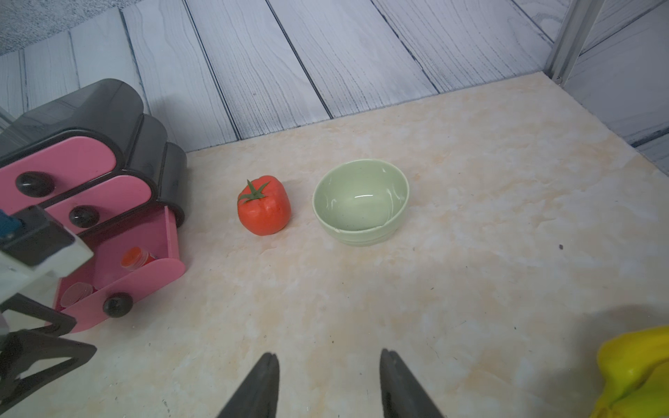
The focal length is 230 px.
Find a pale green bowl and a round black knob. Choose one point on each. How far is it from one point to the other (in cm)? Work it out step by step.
Pale green bowl: at (361, 195), depth ≈ 32.4 cm
Round black knob: at (117, 305), depth ≈ 30.5 cm
Difference across the image ≈ 34.8 cm
Depth difference = 32.4 − 30.5 = 1.9 cm
Total distance = √(difference across the image² + depth difference²) = √(34.8² + 1.9²) = 34.9 cm
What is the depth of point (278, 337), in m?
0.263
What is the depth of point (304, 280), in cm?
29.6
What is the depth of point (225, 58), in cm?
45.1
